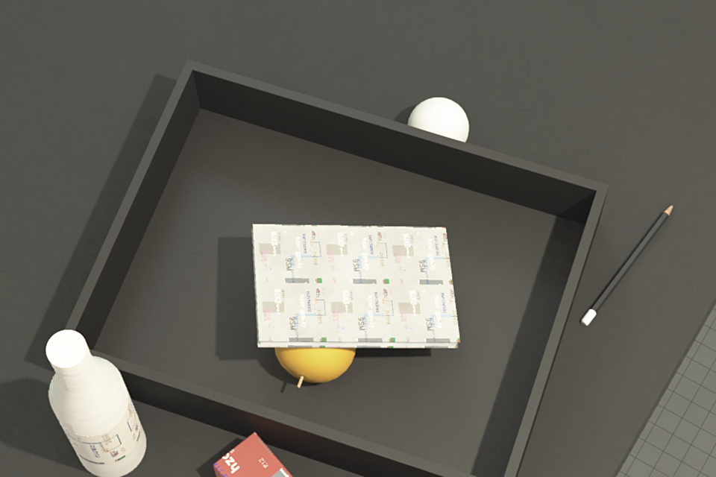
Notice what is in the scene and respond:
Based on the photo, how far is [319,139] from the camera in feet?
5.185

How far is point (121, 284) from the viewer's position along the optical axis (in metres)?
1.532

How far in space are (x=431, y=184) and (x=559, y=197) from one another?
0.410 ft

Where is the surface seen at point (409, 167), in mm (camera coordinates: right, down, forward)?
(48, -66, 1569)

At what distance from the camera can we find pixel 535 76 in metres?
1.622

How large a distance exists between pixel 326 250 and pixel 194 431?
196mm

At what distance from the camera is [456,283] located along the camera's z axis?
5.014 feet

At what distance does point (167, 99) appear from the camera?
5.306 feet

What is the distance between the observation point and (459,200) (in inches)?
61.55

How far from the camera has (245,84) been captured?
1536 mm

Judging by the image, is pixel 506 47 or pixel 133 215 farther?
pixel 506 47

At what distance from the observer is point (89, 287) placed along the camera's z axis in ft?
4.770

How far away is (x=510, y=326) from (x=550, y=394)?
0.072m

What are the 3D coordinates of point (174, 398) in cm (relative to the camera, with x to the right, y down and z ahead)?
(-15.6, 13.6, 144.1)

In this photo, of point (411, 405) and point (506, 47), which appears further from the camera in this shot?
point (506, 47)

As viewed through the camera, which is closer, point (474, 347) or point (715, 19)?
point (474, 347)

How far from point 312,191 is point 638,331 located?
0.324 meters
